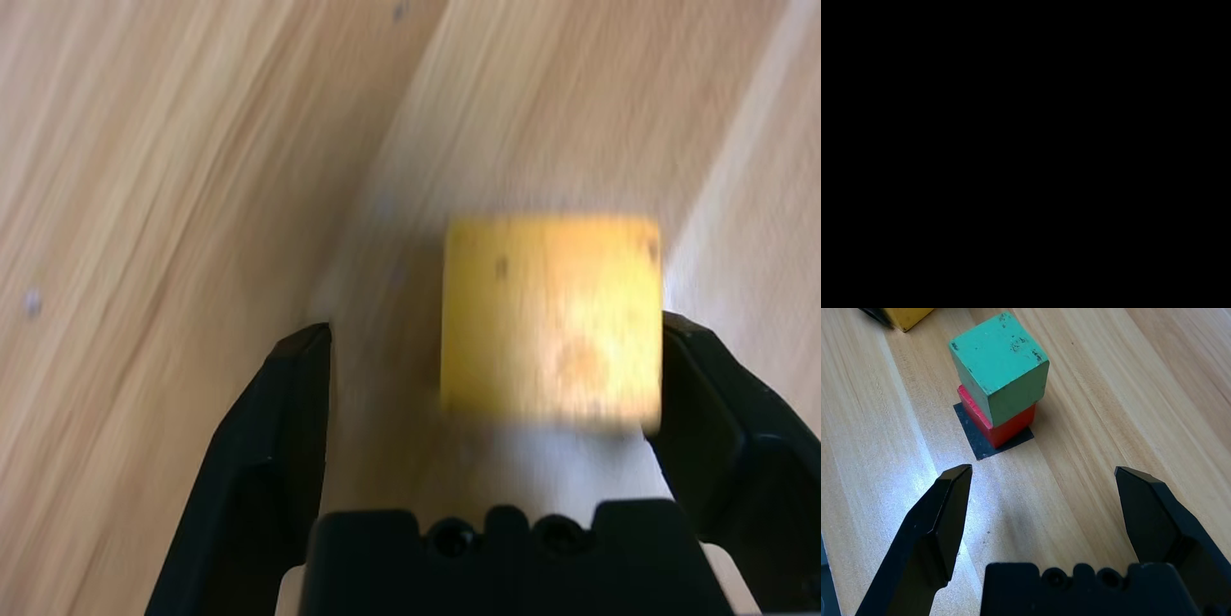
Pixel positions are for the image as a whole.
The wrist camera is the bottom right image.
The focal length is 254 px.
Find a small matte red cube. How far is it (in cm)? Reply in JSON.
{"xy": [1007, 424], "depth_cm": 17.7}
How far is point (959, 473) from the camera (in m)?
0.111
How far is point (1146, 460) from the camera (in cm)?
20.2
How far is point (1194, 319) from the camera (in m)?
0.245
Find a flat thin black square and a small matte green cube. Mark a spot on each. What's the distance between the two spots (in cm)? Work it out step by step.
Flat thin black square: at (979, 444), depth ≈ 20.4 cm
Small matte green cube: at (999, 365), depth ≈ 13.4 cm
Offset in the image plane ≈ 4.4 cm
Depth offset = 20.4 − 13.4 = 7.0 cm
Distance = √(offset in the image plane² + depth offset²) = √(4.4² + 7.0²) = 8.3 cm
